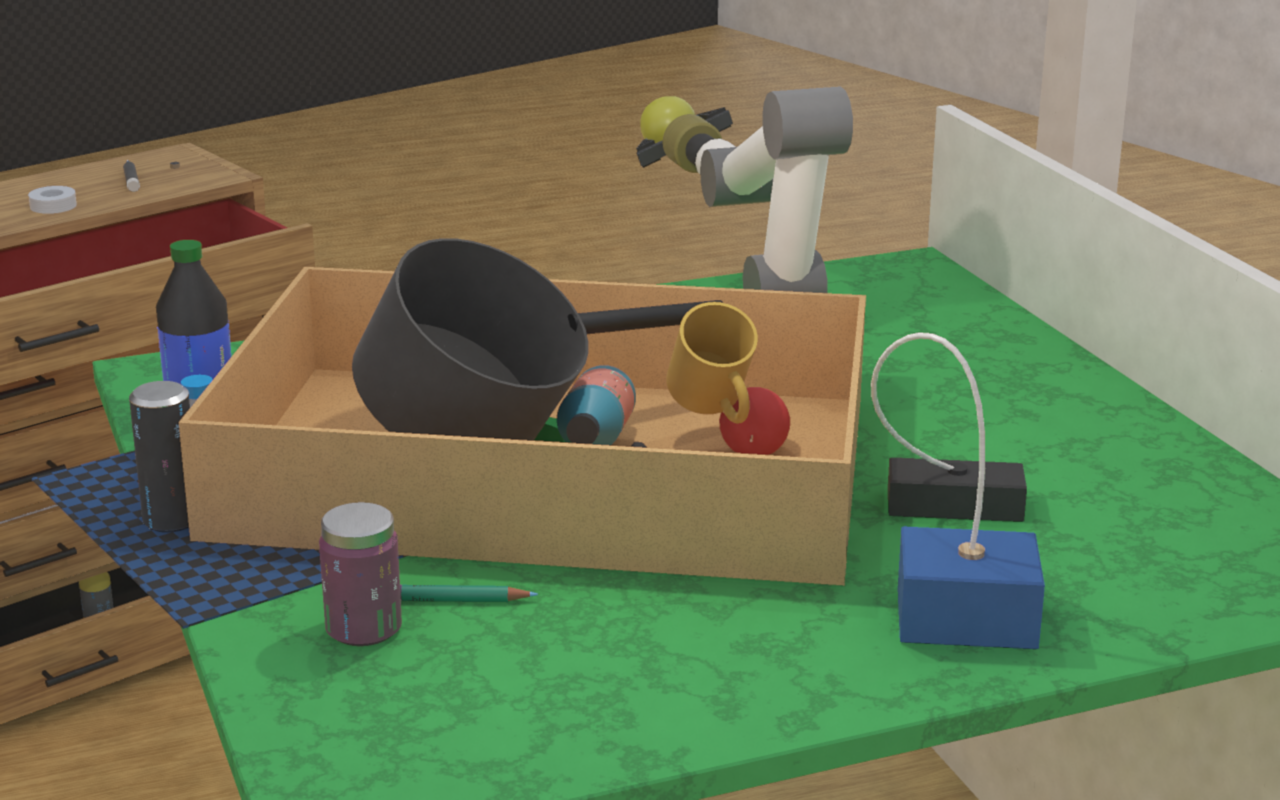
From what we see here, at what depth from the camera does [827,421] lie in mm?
2112

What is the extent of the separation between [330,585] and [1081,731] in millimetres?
1109

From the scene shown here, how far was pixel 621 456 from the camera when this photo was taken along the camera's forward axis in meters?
1.783

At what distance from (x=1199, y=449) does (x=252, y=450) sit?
94.5 cm

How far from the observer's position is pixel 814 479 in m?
1.767

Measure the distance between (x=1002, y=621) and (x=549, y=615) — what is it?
1.264 feet

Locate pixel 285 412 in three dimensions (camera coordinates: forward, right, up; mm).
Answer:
(2128, -370, -13)

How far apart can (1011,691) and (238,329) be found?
5.415 ft

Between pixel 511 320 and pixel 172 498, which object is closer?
pixel 172 498

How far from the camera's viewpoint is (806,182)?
2.114 metres

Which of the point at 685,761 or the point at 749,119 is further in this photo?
the point at 749,119

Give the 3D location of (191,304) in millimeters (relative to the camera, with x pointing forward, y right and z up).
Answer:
(1998, -439, 94)

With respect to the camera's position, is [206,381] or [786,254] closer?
[206,381]

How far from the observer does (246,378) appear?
78.49 inches

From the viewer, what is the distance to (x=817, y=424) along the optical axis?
6.906 ft

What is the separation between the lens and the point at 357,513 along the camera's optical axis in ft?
5.581

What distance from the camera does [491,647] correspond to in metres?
1.713
